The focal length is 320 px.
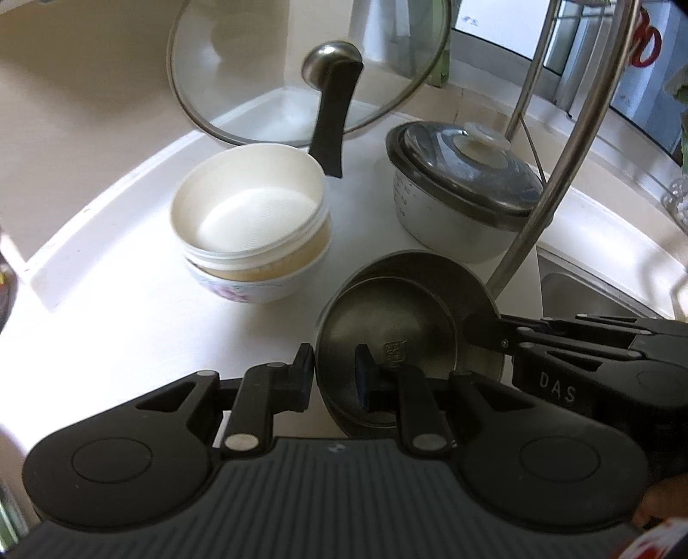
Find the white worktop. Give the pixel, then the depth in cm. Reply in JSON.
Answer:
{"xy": [142, 344], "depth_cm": 22.0}

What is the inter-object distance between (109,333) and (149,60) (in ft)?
0.833

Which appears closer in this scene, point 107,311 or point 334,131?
point 107,311

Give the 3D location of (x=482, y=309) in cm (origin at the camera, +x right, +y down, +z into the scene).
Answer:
(8.9, 1.9, 18.1)

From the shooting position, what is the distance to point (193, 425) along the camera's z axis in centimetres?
6.9

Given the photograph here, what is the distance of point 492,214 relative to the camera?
24.7 centimetres

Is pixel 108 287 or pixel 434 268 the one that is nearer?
pixel 434 268

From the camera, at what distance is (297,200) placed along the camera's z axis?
0.270m

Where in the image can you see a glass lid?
(465,189)

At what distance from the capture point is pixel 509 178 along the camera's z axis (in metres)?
0.279

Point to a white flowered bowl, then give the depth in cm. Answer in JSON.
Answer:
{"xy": [254, 288], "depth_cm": 20.2}

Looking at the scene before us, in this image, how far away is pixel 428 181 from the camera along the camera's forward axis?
260mm

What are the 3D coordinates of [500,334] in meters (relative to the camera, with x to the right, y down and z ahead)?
(0.089, 0.030, 0.156)

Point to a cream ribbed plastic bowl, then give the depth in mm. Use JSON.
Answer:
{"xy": [249, 214], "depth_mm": 270}

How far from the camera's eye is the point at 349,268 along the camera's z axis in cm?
30.3

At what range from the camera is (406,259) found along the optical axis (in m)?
0.187

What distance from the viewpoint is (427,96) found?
1.360ft

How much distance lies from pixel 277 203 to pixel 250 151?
5.3 centimetres

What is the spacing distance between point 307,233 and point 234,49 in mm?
311

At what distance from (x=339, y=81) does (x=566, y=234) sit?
408 millimetres

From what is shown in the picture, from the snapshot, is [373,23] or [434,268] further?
[373,23]
